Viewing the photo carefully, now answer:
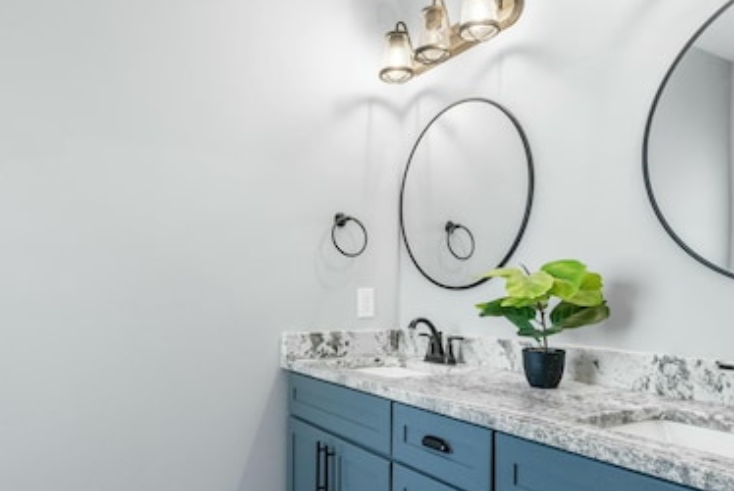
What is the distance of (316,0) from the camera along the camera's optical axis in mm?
2454

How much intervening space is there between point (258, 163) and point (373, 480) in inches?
48.4

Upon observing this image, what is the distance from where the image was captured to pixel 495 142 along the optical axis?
7.15 feet

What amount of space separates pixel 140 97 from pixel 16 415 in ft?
3.70

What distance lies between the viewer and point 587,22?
1884 mm

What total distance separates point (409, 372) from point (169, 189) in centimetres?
110

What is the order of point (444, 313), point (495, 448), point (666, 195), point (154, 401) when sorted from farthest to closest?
point (444, 313) → point (154, 401) → point (666, 195) → point (495, 448)

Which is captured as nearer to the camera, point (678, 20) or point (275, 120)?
point (678, 20)

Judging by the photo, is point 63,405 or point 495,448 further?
point 63,405

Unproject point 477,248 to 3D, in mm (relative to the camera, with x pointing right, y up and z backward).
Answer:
(404, -19, -2213)

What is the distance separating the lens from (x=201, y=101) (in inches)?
84.7

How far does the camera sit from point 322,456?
77.4 inches

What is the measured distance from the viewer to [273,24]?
234cm

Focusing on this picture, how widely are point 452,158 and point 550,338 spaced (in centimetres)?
83

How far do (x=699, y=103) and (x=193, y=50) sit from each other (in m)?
1.61

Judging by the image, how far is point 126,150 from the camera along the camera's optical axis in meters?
1.99

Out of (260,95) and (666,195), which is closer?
(666,195)

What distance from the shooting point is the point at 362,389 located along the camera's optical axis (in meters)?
1.77

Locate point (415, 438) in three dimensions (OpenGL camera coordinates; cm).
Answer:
(13, -53, -156)

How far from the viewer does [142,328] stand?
1969 mm

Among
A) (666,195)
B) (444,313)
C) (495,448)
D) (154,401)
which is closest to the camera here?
(495,448)

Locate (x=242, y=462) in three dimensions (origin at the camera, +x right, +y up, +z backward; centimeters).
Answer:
(-48, -83, -213)

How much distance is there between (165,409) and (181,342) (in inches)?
9.5
